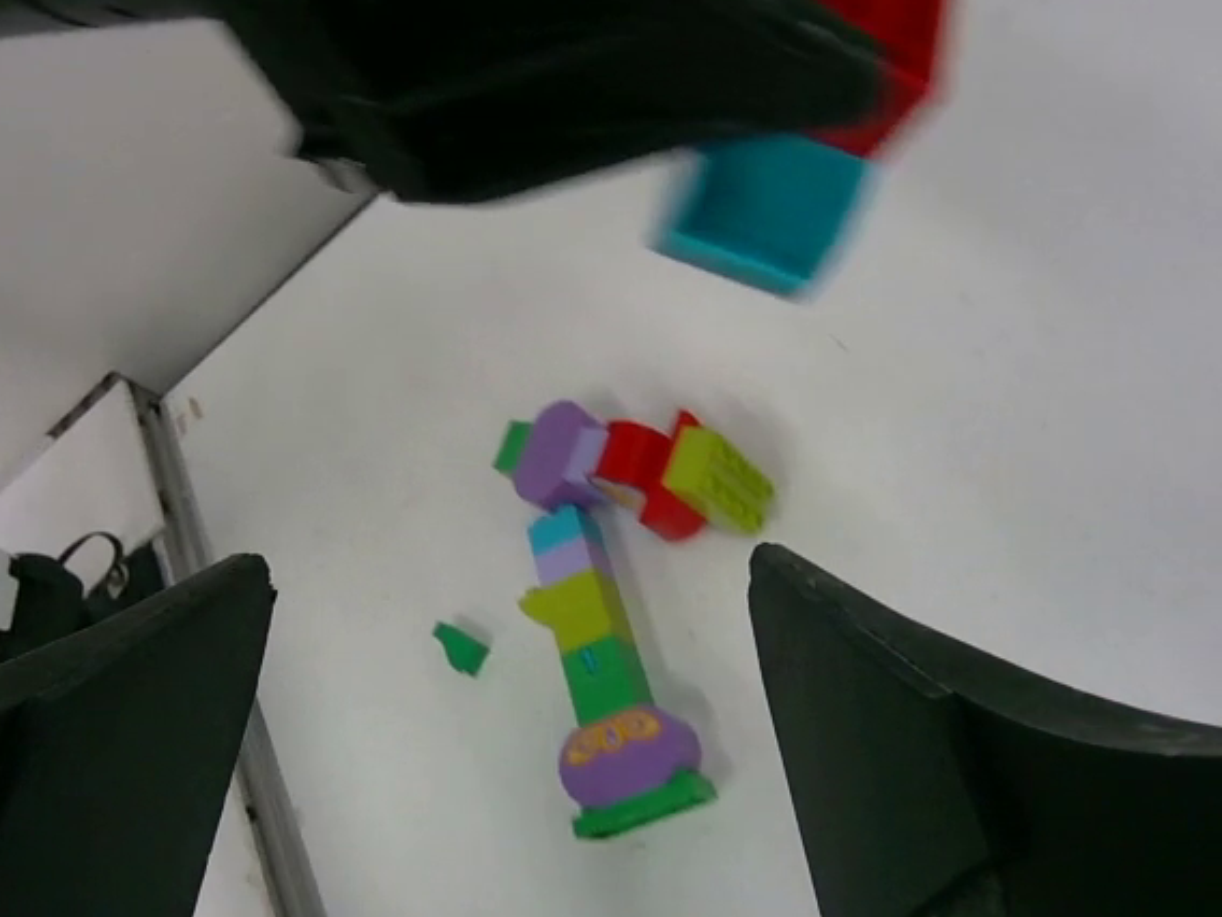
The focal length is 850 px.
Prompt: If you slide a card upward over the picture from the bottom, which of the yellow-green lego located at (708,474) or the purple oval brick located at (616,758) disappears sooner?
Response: the purple oval brick

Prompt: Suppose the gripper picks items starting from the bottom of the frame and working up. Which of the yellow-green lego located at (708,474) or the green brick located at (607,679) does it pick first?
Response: the green brick

